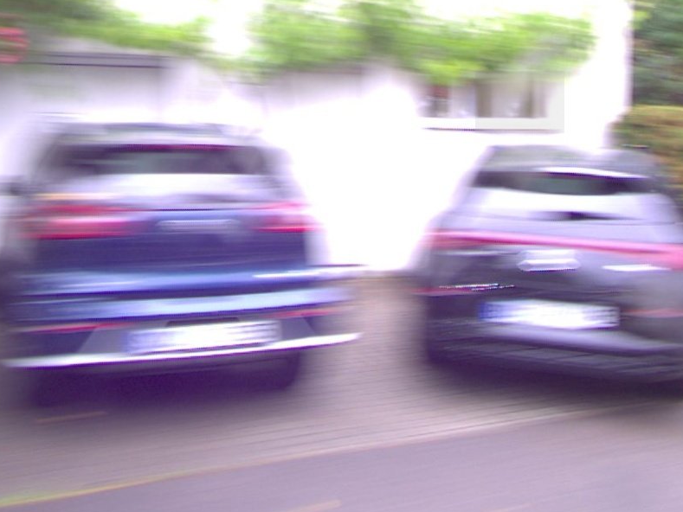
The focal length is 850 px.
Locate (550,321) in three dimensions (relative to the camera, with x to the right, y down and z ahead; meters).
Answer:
(1.12, 0.33, 4.80)

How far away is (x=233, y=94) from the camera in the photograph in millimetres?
8642

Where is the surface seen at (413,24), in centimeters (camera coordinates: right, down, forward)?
(72, -227, 862)

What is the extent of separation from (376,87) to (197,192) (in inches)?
208

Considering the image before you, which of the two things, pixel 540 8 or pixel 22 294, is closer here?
pixel 22 294

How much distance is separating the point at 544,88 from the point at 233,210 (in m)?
6.57

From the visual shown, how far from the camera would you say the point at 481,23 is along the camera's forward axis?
30.9 feet

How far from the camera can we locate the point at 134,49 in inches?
316

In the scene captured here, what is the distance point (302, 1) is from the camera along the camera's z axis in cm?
856

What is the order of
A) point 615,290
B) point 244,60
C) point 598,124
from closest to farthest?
1. point 615,290
2. point 244,60
3. point 598,124

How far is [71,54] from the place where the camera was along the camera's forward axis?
8309 millimetres

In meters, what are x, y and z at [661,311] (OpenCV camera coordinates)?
(1.67, 0.27, 4.69)

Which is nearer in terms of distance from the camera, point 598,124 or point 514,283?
point 514,283

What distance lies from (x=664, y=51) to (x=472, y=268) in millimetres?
9036

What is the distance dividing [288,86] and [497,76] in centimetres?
239

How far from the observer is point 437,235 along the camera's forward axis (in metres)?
5.00

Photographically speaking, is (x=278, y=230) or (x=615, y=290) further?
(x=615, y=290)

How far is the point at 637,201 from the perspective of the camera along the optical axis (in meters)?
4.74

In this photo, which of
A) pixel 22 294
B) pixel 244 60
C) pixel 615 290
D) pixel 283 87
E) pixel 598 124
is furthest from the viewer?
pixel 598 124

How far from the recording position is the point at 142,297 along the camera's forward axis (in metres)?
4.08

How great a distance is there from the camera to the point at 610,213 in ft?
15.8

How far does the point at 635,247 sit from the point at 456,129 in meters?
4.91

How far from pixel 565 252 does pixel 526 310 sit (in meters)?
0.37
